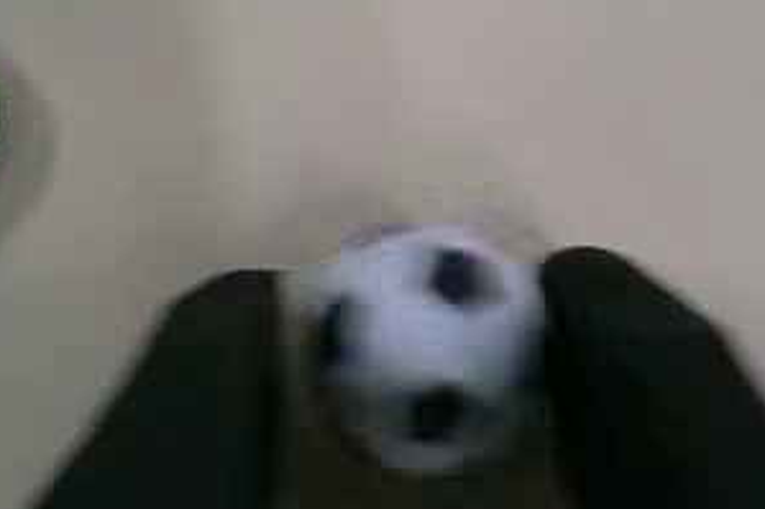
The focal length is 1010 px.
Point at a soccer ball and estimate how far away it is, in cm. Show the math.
Pixel: (425, 344)
Endpoints: (422, 226), (422, 477)
Size in pixels = 477 - 226 = 251 px
True size ≈ 2.1 cm
Depth = focal length × true size / size in pixels = 1010 × 2.1 / 251 = 8.5 cm
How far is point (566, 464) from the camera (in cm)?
8.2
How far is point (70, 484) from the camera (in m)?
0.067
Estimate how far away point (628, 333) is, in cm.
7.7
